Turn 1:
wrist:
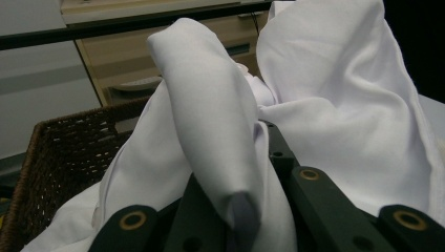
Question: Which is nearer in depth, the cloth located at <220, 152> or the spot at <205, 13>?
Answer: Of the cloth located at <220, 152> and the spot at <205, 13>, the camera is closer to the cloth located at <220, 152>.

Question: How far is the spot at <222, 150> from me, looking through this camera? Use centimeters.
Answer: The distance from the camera to the spot at <222, 150> is 6.3 centimeters.

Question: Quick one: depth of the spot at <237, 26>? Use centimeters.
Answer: From the viewpoint of this photo, the spot at <237, 26> is 143.0 centimeters away.

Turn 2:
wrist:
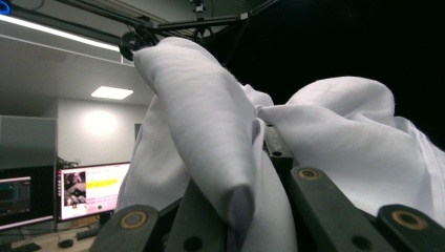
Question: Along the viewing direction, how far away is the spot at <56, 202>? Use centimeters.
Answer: The spot at <56, 202> has a depth from the camera of 152.2 centimeters.

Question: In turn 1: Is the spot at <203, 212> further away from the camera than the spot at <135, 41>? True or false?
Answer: false

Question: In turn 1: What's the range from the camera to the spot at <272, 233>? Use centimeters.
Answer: The camera is separated from the spot at <272, 233> by 6.3 centimeters.

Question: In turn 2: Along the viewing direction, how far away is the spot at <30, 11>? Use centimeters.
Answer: Relative to the camera, the spot at <30, 11> sits at a depth of 115.4 centimeters.

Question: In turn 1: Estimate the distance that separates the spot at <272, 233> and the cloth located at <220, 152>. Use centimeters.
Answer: The spot at <272, 233> and the cloth located at <220, 152> sit about 2.7 centimeters from each other.

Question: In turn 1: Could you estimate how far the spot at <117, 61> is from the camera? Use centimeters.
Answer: From where the picture was taken, the spot at <117, 61> is about 123.3 centimeters away.

